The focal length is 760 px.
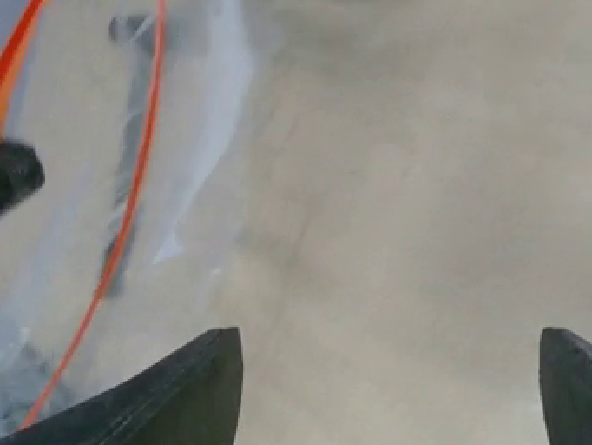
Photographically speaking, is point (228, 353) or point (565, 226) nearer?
point (228, 353)

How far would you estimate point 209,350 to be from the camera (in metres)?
0.125

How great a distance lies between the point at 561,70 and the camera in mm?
321

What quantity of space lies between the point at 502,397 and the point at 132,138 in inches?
13.65

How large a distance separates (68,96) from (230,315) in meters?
0.275

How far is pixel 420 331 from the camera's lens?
1.235 feet

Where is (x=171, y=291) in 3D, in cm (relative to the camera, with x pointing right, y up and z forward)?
(-8.2, -4.5, 53.3)

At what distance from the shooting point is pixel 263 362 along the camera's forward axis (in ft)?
1.516

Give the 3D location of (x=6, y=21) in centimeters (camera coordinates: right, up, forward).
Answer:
(-25.8, 18.1, 70.2)

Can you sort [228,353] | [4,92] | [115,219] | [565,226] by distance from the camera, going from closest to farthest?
[228,353]
[4,92]
[565,226]
[115,219]

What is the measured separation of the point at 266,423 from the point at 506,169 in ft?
0.702

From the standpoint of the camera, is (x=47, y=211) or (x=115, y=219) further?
(x=47, y=211)

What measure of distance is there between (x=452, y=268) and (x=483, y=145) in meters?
0.062

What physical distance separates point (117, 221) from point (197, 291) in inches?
4.35

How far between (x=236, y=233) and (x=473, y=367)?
0.187 m

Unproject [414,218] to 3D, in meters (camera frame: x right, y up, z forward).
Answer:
(0.061, 0.002, 0.382)

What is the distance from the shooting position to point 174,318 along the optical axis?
530mm

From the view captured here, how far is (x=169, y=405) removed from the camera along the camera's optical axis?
101 millimetres

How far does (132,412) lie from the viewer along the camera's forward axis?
97mm

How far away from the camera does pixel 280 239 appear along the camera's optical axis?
0.454 metres

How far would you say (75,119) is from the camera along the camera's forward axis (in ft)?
2.097

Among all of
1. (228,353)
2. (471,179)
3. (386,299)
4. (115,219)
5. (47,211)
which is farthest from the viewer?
(47,211)
